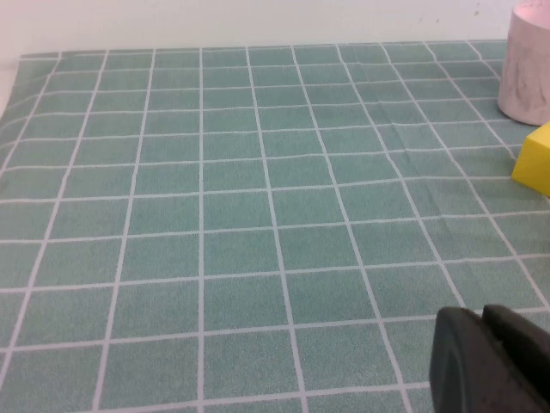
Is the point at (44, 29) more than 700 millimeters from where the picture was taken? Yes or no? No.
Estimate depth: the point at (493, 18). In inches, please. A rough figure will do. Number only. 23
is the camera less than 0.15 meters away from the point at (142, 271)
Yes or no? No.
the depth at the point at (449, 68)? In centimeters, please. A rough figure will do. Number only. 54
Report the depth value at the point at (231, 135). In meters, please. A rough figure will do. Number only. 0.43
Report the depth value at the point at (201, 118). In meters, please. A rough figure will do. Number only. 0.46
